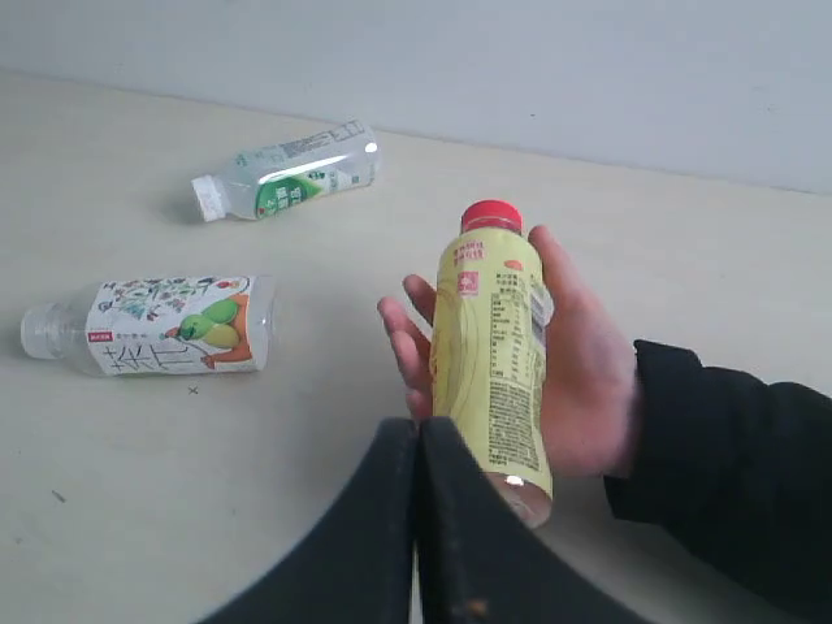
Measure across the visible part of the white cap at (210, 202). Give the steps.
Real size ≈ 4.0 cm
Endpoints: (202, 176), (216, 219)
Size in pixels = √((216 − 202)² + (219 − 176)²) = 45 px
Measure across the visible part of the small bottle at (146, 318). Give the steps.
Real size ≈ 6.8 cm
Endpoints: (146, 278), (148, 373)
Size in pixels = √((148 − 146)² + (373 − 278)²) = 95 px
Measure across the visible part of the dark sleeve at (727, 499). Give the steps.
Real size ≈ 9.3 cm
Endpoints: (709, 562), (763, 384)
Size in pixels = √((763 − 709)² + (562 − 384)²) = 186 px
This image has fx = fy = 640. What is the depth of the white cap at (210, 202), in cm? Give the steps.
Depth = focal length × real size ÷ size in pixels = 640 × 4.0 ÷ 45 = 56.9 cm
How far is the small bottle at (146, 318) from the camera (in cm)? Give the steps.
Depth = focal length × real size ÷ size in pixels = 640 × 6.8 ÷ 95 = 45.8 cm
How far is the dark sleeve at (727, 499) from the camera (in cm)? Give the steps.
Depth = focal length × real size ÷ size in pixels = 640 × 9.3 ÷ 186 = 32.0 cm
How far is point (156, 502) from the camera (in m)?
0.412
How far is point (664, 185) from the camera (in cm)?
63.0
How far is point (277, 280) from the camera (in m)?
0.552
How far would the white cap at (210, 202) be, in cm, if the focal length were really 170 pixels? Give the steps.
Depth = focal length × real size ÷ size in pixels = 170 × 4.0 ÷ 45 = 15.1 cm
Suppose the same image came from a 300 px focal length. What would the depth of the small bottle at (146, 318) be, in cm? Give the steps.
Depth = focal length × real size ÷ size in pixels = 300 × 6.8 ÷ 95 = 21.5 cm
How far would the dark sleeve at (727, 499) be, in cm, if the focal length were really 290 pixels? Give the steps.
Depth = focal length × real size ÷ size in pixels = 290 × 9.3 ÷ 186 = 14.5 cm
